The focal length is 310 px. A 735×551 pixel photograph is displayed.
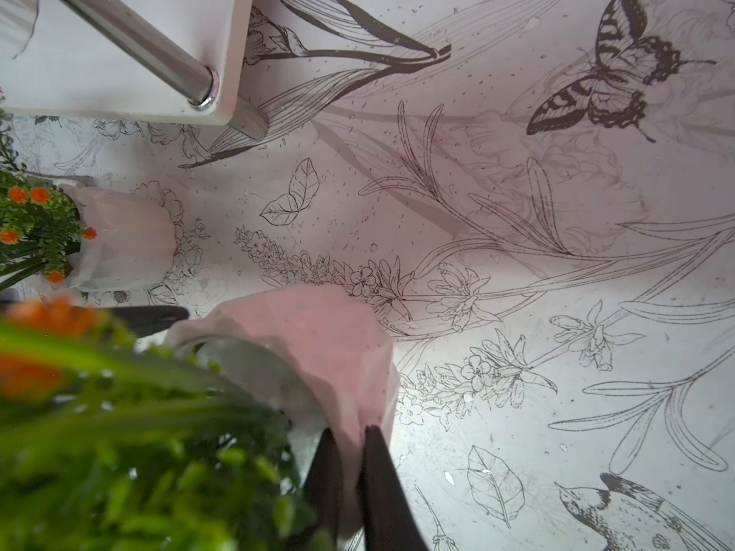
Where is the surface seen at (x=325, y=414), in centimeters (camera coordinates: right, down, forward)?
(-1.2, 3.8, 9.1)

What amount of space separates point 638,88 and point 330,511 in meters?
0.258

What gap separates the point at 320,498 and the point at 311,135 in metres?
0.253

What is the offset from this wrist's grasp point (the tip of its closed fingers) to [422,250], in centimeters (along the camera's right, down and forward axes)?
(4.5, -6.7, 13.6)

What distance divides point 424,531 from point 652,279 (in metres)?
0.216

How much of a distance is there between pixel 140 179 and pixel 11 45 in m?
0.167

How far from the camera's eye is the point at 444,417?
22.7 cm

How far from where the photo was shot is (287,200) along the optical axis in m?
0.269

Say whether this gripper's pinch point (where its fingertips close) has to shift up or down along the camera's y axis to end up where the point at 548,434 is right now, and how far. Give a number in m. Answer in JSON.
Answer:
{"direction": "down", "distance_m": 0.045}

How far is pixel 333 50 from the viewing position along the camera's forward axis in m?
0.255

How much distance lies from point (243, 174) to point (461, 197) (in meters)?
0.196

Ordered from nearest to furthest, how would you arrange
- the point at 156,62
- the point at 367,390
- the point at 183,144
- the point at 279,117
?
1. the point at 367,390
2. the point at 156,62
3. the point at 279,117
4. the point at 183,144

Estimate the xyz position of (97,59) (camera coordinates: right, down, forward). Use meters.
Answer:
(-0.241, -0.179, 0.258)

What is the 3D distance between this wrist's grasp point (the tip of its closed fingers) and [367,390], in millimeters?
18

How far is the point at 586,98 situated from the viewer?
0.200m

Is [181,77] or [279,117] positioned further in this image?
[279,117]

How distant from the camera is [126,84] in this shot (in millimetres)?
244

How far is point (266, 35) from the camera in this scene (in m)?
0.277

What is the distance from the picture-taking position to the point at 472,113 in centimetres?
22.1

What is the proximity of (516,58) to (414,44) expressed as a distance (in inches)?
2.88

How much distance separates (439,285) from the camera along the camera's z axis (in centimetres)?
22.8

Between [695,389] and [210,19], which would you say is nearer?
[695,389]

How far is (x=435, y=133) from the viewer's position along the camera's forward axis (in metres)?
0.229

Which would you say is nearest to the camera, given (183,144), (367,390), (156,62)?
(367,390)

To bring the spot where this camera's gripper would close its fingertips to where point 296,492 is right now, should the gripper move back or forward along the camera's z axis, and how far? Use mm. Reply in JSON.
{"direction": "back", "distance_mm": 23}

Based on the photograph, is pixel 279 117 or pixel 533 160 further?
pixel 279 117

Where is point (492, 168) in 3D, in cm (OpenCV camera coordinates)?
(8.5, -6.8, 21.7)
